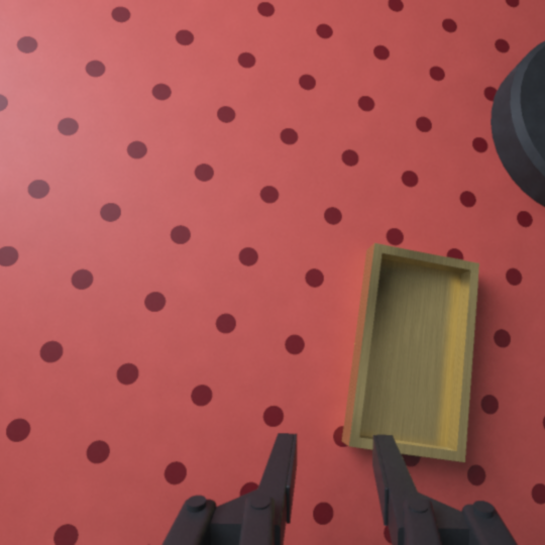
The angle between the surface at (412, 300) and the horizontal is 0°.
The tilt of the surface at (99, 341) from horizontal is 0°.
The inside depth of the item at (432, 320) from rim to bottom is 0.3 inches.
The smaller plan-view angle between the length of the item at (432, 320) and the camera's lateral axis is 80°.
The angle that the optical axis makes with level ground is 78°.
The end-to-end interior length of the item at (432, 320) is 2.9 inches.
